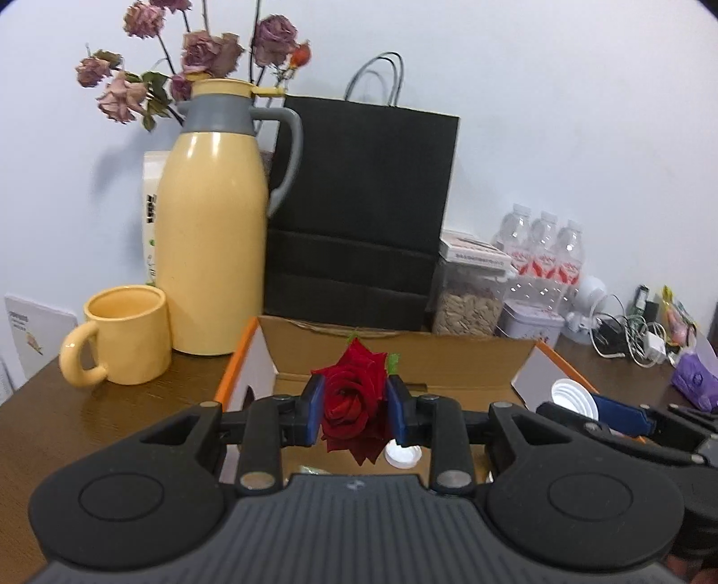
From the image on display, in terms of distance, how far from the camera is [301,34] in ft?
1.454

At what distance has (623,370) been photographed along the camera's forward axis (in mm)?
458

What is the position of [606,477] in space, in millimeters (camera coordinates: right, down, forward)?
(53, 38, 48)

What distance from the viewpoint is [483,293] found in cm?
47.0

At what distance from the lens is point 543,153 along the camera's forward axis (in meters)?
0.507

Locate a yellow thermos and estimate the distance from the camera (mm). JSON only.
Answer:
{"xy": [211, 243], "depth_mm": 319}

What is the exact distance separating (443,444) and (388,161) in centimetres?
41.8

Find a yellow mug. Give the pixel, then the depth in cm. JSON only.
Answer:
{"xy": [126, 342], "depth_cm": 26.3}

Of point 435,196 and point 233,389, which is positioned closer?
point 233,389

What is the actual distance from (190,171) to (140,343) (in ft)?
0.584

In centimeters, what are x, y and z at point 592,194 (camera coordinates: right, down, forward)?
(47.2, -21.0, 52.7)

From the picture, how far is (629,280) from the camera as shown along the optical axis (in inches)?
23.00

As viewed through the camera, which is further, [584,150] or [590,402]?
[584,150]

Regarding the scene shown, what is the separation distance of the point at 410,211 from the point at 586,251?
41.7 centimetres

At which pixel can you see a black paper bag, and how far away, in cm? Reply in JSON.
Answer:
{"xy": [359, 211], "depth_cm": 45.3}

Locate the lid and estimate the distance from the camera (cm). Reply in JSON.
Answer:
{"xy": [572, 398], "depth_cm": 17.1}

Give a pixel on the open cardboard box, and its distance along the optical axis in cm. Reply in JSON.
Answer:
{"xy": [449, 360], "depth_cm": 35.3}

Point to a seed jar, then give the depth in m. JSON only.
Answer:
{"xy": [469, 306], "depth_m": 0.473}

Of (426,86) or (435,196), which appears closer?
(435,196)

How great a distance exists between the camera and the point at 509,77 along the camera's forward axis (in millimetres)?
461

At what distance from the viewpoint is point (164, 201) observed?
301 mm

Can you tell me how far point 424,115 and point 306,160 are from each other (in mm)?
174

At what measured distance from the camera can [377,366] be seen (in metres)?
0.154
